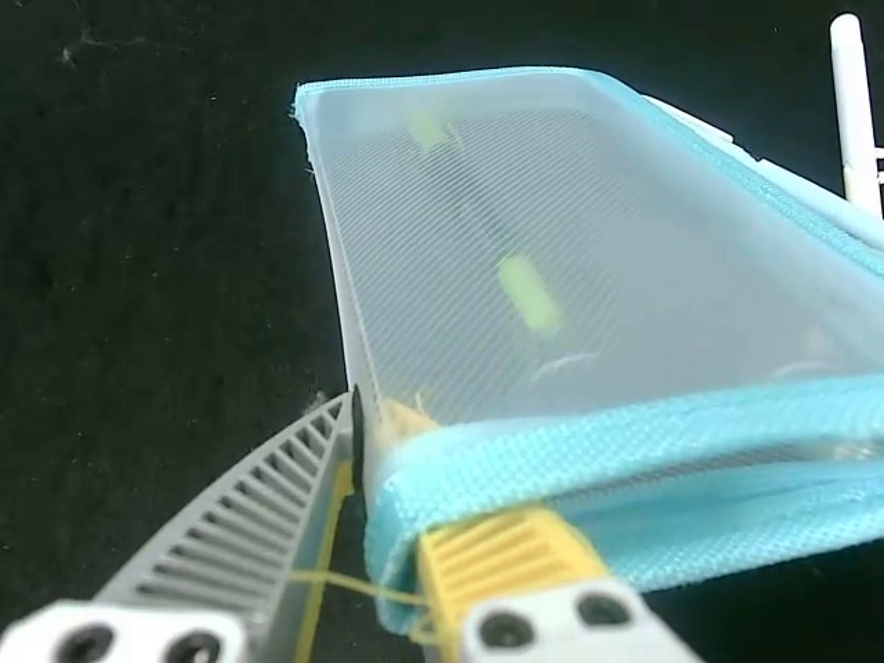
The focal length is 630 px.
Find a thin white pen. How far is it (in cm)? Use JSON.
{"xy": [857, 112], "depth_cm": 27.4}
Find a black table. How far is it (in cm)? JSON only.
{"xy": [154, 276], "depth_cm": 25.2}
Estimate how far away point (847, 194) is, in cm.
26.7
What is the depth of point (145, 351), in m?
0.24
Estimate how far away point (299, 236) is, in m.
0.26
